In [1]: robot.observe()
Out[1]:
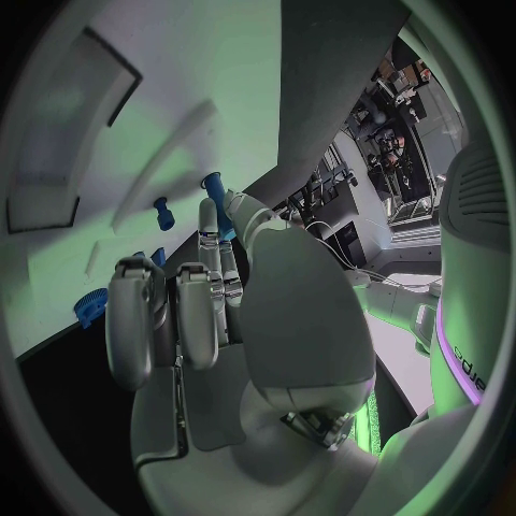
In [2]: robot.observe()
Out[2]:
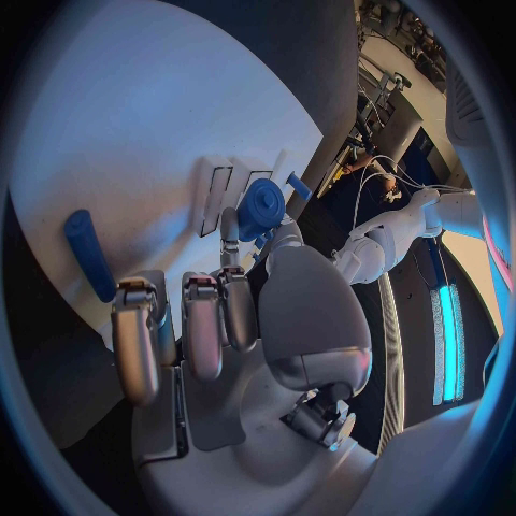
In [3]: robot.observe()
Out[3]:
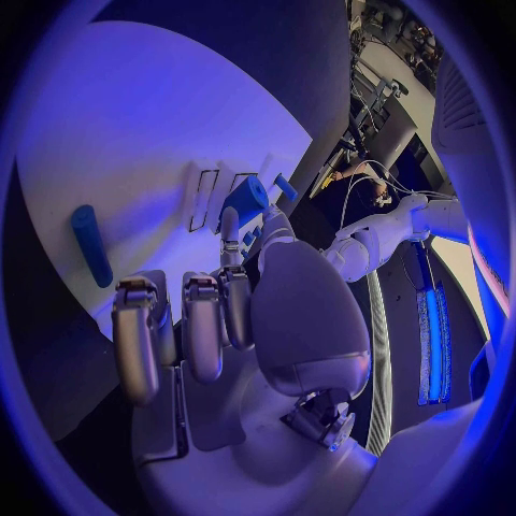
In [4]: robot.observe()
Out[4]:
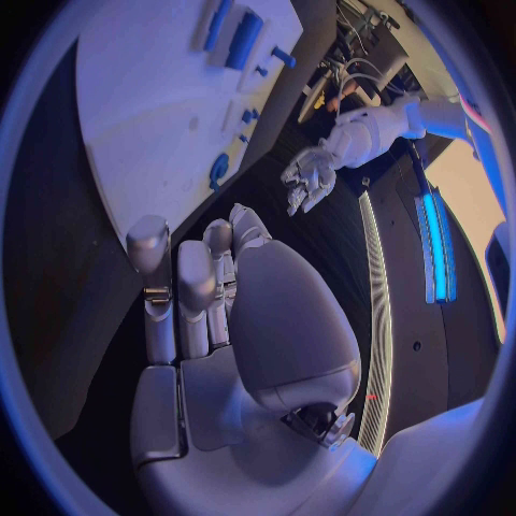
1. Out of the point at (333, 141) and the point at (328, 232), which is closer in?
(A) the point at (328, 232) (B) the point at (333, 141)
(B)
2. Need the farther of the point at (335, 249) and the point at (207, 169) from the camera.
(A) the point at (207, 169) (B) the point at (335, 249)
(B)
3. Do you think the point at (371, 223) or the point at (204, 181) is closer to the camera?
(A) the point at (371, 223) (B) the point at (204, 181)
(B)
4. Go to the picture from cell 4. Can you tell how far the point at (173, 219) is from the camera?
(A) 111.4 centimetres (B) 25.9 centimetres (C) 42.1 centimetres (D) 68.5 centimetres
(B)
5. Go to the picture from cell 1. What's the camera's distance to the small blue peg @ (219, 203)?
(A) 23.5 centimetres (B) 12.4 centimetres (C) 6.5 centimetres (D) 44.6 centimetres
(B)
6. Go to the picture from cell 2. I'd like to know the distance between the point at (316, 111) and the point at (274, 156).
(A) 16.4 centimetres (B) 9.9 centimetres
(B)
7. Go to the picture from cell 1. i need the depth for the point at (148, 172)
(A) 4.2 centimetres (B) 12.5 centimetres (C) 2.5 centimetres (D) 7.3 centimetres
(D)
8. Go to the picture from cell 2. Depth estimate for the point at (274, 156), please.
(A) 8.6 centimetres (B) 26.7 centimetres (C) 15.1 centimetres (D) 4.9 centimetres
(C)
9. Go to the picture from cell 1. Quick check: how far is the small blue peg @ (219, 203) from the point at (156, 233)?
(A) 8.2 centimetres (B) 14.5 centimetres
(A)
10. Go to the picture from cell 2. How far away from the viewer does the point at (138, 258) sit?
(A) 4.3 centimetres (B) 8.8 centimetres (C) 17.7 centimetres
(B)
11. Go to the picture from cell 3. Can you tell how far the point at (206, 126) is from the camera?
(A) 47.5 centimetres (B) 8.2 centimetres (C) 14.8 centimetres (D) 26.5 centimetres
(B)
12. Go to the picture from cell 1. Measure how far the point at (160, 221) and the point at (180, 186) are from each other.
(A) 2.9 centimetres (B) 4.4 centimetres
(A)
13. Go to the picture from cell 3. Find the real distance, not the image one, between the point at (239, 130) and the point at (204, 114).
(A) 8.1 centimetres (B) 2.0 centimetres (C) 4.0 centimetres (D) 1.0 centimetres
(C)
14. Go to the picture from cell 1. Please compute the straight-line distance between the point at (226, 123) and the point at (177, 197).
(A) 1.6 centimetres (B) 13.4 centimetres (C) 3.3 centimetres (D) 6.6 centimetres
(D)
